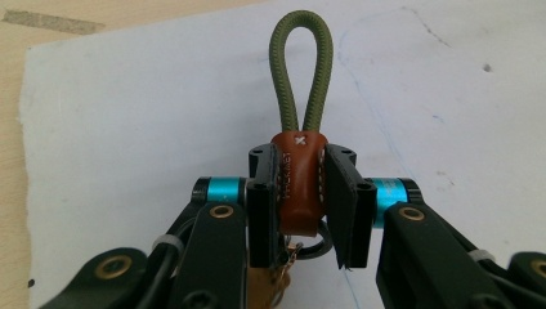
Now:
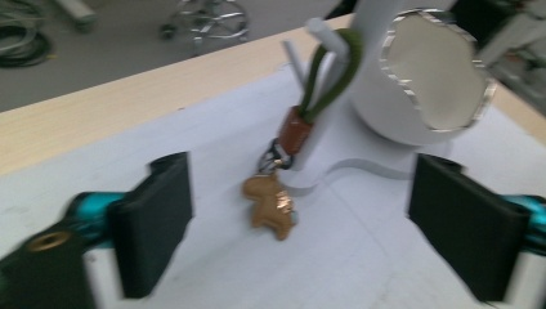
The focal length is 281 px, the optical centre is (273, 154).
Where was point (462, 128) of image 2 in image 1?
out of view
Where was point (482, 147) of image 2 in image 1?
out of view
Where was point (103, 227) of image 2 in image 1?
on the gripper
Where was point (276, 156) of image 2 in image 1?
out of view
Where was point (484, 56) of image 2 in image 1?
out of view
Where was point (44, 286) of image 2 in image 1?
on the gripper
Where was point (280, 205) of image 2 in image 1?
out of view
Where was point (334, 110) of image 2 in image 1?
out of view
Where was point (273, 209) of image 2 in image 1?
out of view
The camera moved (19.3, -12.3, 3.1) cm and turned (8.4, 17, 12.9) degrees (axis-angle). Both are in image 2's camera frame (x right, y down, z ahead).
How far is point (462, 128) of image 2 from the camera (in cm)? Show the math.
Same point in image 1: out of view, so can't triangulate
Depth: about 24.8 cm
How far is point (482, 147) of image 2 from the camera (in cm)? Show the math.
Same point in image 1: out of view, so can't triangulate
Depth: about 35.4 cm
